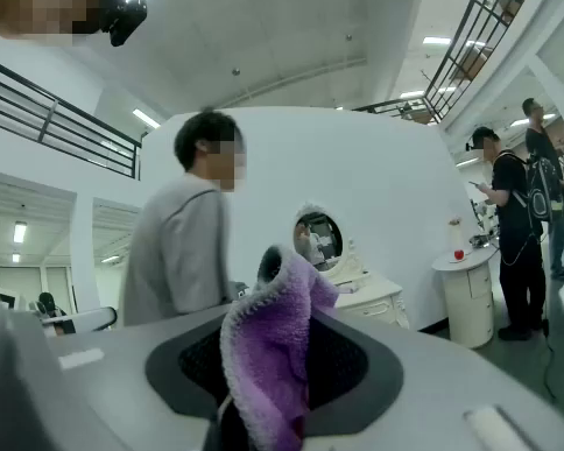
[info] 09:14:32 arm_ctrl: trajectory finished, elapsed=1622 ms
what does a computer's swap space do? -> uses disk as overflow for ram
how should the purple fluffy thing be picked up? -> pinch a fold of it gently and lift it slowly so it doesn't snag on anything.
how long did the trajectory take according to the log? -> the log says it took 1622 ms.
So is the cloth seen at (274, 359) further from the camera than 6 cm, would you say? -> Yes
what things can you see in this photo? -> there's a fluffy cloth, a white vanity with an oval mirror, a small white cabinet, some railings and a few people.
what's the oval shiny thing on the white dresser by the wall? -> a mirror
